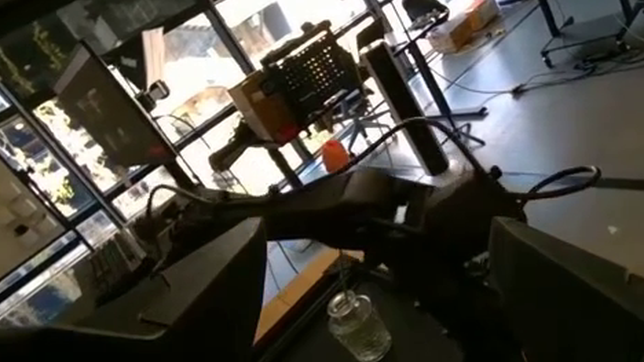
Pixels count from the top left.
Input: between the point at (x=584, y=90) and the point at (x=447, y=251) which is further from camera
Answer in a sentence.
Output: From the camera's viewpoint, the farther of the point at (x=584, y=90) and the point at (x=447, y=251) is the point at (x=584, y=90).
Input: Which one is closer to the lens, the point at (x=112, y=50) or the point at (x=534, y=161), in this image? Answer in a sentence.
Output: From the camera's viewpoint, the closer of the point at (x=112, y=50) and the point at (x=534, y=161) is the point at (x=534, y=161).
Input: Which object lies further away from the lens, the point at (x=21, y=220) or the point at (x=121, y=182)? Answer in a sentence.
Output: Depth comparison of the point at (x=21, y=220) and the point at (x=121, y=182): the farther is the point at (x=121, y=182).
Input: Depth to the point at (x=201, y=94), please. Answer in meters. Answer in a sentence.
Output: The point at (x=201, y=94) appears at a camera distance of 3.68m.
